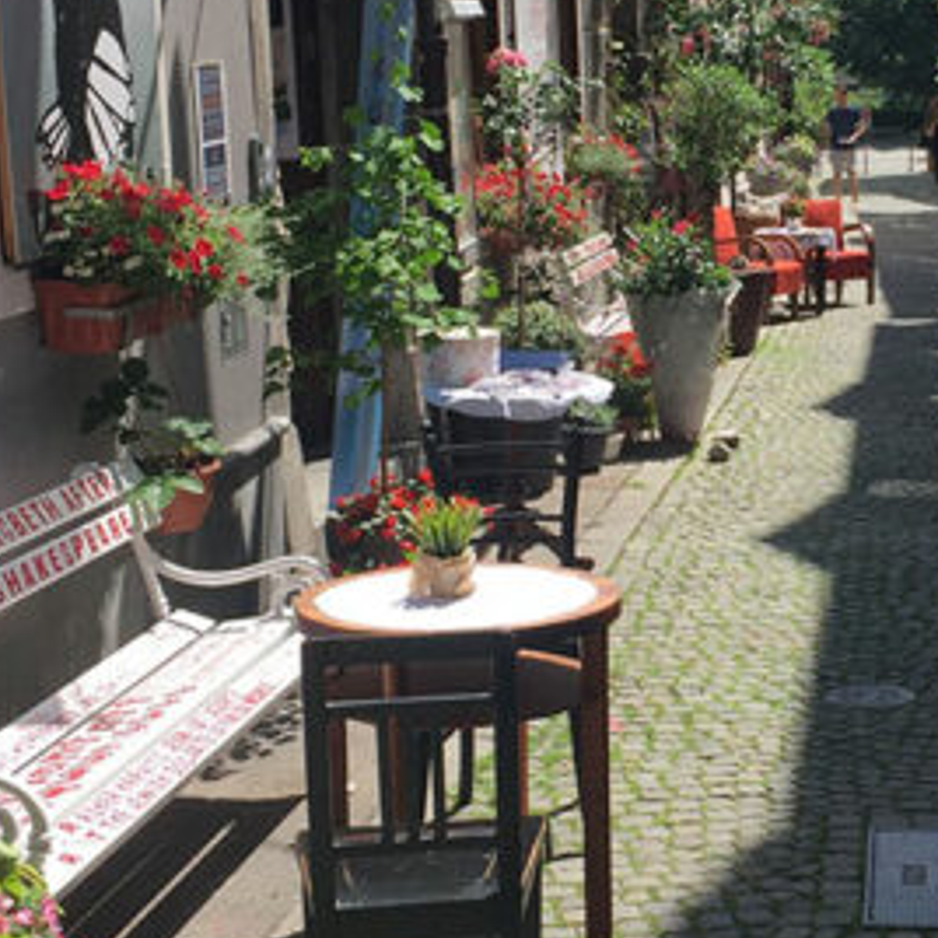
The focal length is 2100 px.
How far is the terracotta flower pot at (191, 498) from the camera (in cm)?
670.7
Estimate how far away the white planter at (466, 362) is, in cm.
987.1
